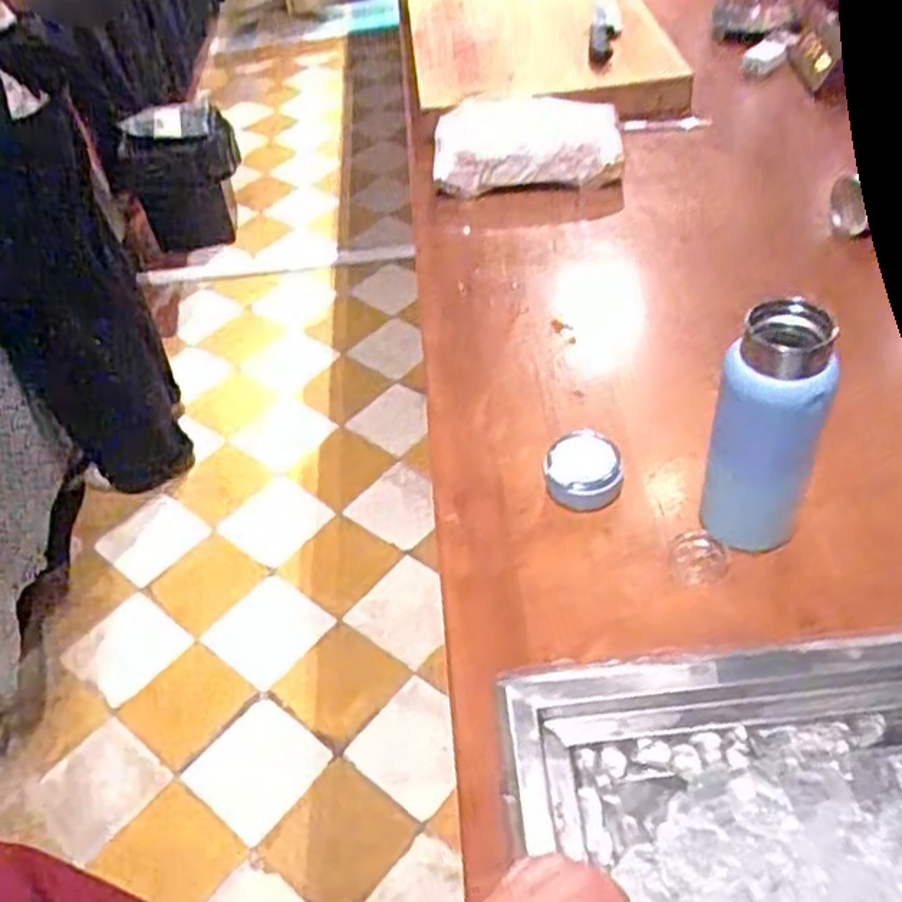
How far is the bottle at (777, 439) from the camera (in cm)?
64.7
